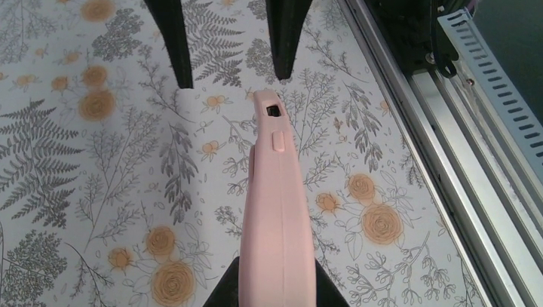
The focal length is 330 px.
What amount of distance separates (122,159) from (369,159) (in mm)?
258

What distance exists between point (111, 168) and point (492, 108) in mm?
419

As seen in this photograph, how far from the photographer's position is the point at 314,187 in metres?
0.331

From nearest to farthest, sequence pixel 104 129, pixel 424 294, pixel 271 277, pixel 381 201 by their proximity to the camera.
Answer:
pixel 271 277 → pixel 424 294 → pixel 381 201 → pixel 104 129

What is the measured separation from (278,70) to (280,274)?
0.492 feet

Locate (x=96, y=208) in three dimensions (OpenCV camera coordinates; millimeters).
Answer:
(-172, 54, 317)

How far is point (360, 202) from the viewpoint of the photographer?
32.6 cm

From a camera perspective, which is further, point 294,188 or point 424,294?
point 424,294

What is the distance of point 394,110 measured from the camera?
36.9 centimetres

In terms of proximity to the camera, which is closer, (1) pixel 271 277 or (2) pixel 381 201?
(1) pixel 271 277

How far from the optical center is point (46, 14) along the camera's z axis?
1.362 feet

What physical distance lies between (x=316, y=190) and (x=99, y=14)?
1.162 feet

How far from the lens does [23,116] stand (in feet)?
1.168

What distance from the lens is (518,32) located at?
41.1cm

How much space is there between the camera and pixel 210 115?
1.185 ft

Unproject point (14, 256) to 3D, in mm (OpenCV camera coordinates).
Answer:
(-239, 96, 297)

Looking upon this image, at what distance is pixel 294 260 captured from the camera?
6.5 centimetres

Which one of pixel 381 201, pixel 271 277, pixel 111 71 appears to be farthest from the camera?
pixel 111 71

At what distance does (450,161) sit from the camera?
0.349m

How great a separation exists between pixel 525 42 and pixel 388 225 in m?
0.302

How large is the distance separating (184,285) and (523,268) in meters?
0.313

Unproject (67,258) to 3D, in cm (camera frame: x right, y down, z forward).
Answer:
(-19.0, 9.7, 29.8)

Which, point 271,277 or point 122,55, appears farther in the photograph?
point 122,55
